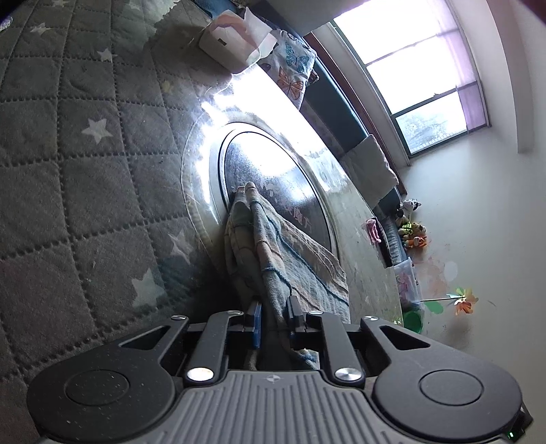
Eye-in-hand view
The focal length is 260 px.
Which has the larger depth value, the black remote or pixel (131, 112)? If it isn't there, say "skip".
skip
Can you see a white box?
yes
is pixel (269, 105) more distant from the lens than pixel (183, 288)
yes
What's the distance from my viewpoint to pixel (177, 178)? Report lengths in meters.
0.19
